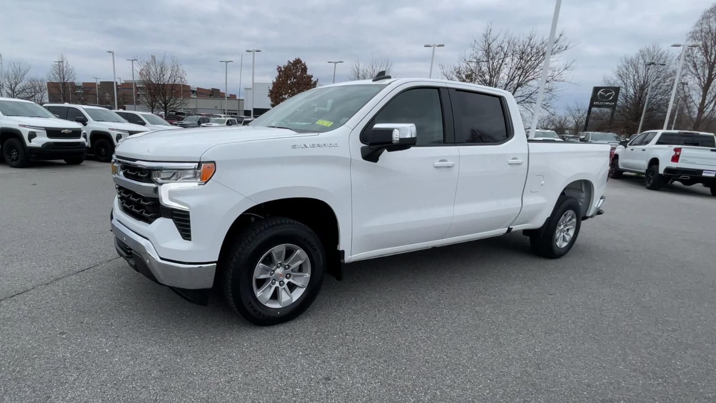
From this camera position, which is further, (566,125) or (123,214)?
(566,125)

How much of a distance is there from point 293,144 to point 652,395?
2.77 m

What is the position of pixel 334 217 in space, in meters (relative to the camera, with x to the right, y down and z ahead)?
(-0.18, 0.13, 3.30)

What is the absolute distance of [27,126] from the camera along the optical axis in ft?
35.1

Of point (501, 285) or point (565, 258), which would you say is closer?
point (501, 285)

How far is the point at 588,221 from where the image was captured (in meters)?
7.84

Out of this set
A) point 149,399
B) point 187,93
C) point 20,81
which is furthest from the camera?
point 187,93

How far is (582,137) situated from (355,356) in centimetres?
2424

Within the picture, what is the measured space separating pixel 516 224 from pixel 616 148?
38.0 feet

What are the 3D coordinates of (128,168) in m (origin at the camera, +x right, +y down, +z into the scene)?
(-1.66, -0.24, 3.10)

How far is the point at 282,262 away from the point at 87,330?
55.7 inches

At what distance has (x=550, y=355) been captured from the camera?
2988 millimetres

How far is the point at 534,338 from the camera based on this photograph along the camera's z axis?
322 cm

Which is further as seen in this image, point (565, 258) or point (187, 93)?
point (187, 93)

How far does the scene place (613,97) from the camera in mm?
36438

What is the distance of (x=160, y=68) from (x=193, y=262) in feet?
142

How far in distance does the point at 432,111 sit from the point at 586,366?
2342 mm

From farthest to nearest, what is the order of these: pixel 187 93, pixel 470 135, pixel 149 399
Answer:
pixel 187 93
pixel 470 135
pixel 149 399

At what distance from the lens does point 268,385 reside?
2.52 m

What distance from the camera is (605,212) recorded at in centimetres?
888

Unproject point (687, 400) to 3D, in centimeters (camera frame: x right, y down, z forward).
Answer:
(198, 120, 257)

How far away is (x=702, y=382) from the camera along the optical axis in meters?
2.75

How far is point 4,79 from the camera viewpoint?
41.2 m
